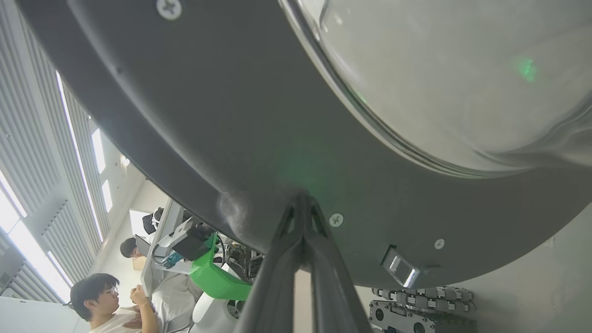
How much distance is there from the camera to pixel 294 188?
114mm
